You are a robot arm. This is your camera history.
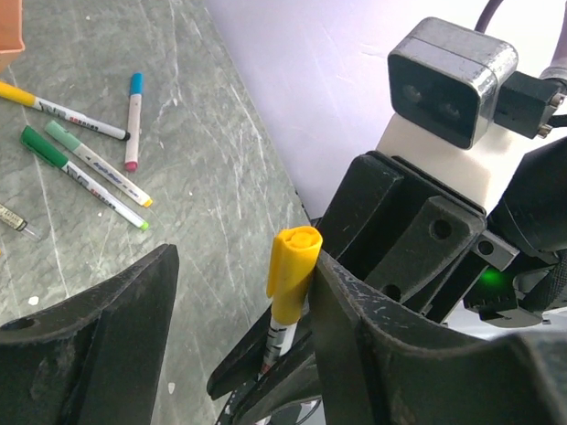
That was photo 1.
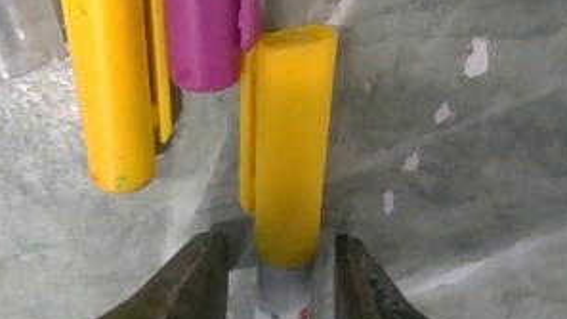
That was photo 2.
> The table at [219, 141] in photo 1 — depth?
56.4 cm
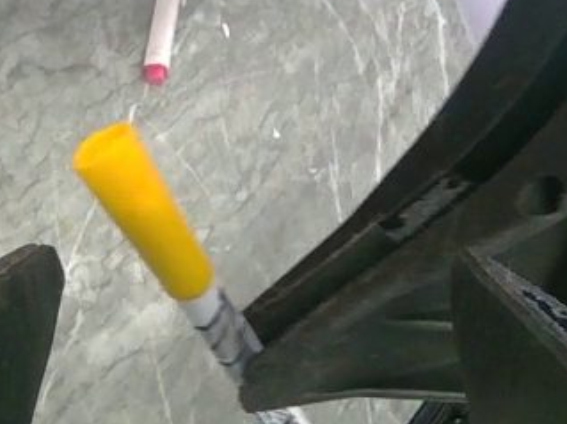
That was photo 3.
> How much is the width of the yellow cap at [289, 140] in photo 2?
1.4 cm
